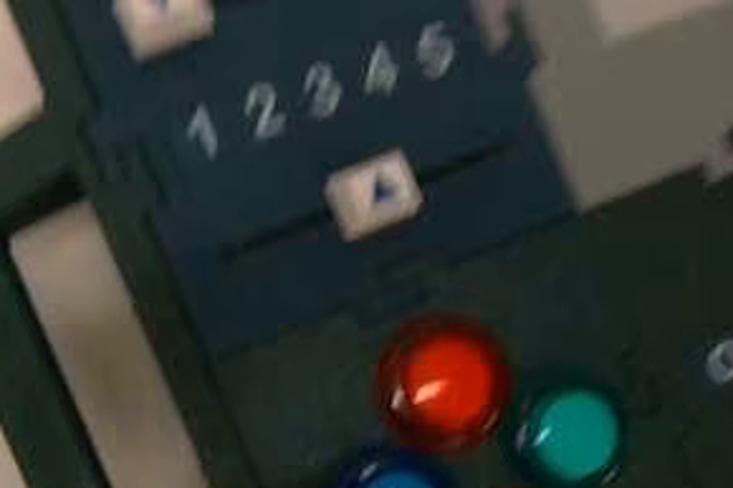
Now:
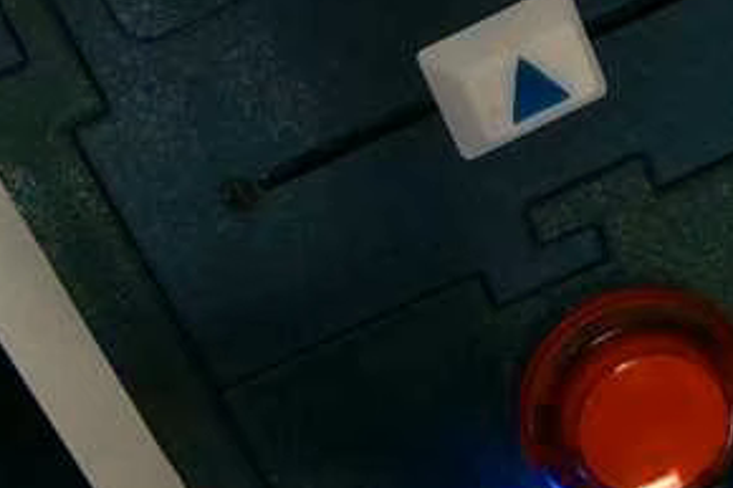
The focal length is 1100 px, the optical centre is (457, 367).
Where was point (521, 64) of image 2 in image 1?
[378, 189]
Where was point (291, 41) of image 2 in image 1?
[263, 176]
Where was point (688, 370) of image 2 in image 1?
[472, 366]
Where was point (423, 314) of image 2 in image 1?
[324, 324]
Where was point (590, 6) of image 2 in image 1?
[413, 160]
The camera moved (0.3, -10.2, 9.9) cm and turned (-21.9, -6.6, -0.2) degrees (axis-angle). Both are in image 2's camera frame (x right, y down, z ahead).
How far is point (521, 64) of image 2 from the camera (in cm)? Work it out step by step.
Same point in image 1: (378, 189)
Lens distortion: small
With the camera's turn undone = (378, 189) rotated by (21.9, 6.6, 0.2) degrees = (506, -296)
Parallax in y = -296 - 64 = -360 px
Pixels from centre = -296 - 367 = -663 px
Depth = (focal length * move down - pixels from centre * move ahead) / parallax = (1100 * (-10.2) - (-663) * 9.9) / (-360) = (-11220 - (-6563.7)) / (-360) = -4656.3 / (-360) = 12.9 cm
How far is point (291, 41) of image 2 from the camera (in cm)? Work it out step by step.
Same point in image 1: (263, 176)
Lens distortion: small
With the camera's turn undone = (263, 176) rotated by (21.9, 6.6, 0.2) degrees = (375, -308)
Parallax in y = -308 - 41 = -349 px
Pixels from centre = -308 - 367 = -675 px
Depth = (focal length * move down - pixels from centre * move ahead) / parallax = (1100 * (-10.2) - (-675) * 9.9) / (-349) = (-11220 - (-6682.5)) / (-349) = -4537.5 / (-349) = 13.0 cm
